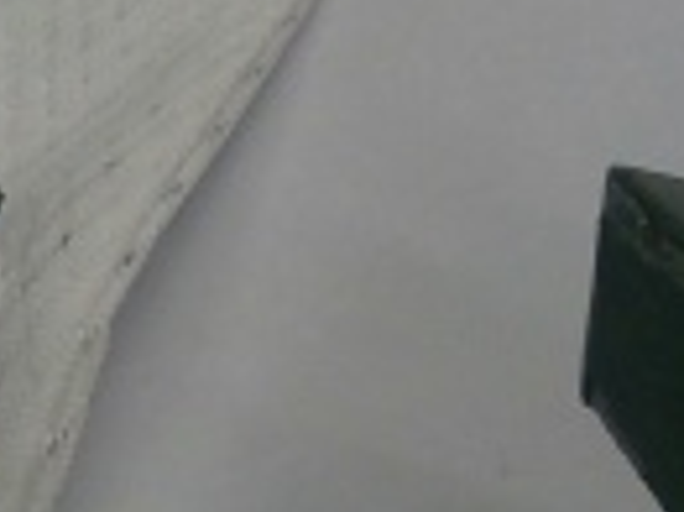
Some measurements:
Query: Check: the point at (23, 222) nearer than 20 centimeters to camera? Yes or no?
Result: Yes.
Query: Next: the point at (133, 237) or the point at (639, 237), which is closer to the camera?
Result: point at (639, 237)
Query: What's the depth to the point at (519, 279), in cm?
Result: 17.0
